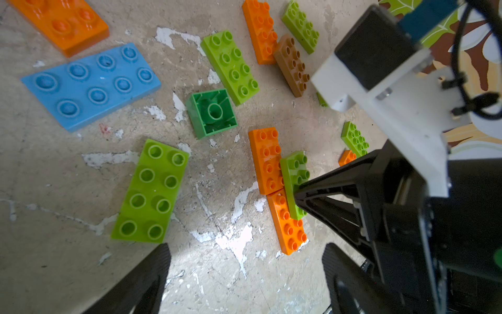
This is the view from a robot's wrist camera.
Operator: Is the blue brick at (84, 88) positioned less than 22 centimeters from the arm's fingertips?
Robot: Yes
